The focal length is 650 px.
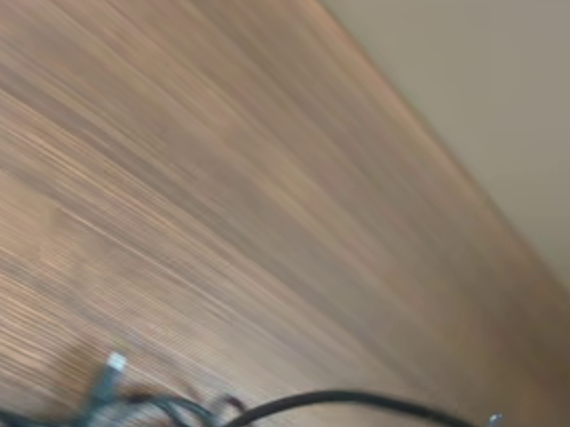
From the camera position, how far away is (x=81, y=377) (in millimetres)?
399

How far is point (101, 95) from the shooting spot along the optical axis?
0.42 meters

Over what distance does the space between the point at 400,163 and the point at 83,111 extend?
32.9 cm

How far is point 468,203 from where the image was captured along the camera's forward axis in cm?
71.3

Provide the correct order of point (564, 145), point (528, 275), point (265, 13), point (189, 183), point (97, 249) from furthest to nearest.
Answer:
point (528, 275) → point (564, 145) → point (265, 13) → point (189, 183) → point (97, 249)

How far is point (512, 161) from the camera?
2.210ft

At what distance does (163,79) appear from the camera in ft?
1.50

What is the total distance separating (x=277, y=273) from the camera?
1.703 ft

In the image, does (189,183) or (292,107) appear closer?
(189,183)

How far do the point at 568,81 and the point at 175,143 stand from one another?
0.33 m

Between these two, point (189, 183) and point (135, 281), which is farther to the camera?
point (189, 183)

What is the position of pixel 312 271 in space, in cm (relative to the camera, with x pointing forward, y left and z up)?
(54.6, -2.1, -4.9)

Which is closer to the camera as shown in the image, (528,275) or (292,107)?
(292,107)

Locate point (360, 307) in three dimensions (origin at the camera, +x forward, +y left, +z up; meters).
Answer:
(0.586, -0.066, -0.084)

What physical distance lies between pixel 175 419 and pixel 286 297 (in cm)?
13.4

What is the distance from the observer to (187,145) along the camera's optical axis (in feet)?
1.53

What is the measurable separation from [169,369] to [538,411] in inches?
21.12

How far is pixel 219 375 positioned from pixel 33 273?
0.530ft

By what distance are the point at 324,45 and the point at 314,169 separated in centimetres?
11.0

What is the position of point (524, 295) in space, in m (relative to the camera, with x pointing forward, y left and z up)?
(0.788, -0.281, -0.098)

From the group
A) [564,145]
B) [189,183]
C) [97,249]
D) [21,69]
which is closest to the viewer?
[21,69]

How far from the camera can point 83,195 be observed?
1.339ft

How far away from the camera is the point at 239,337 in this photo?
489 millimetres
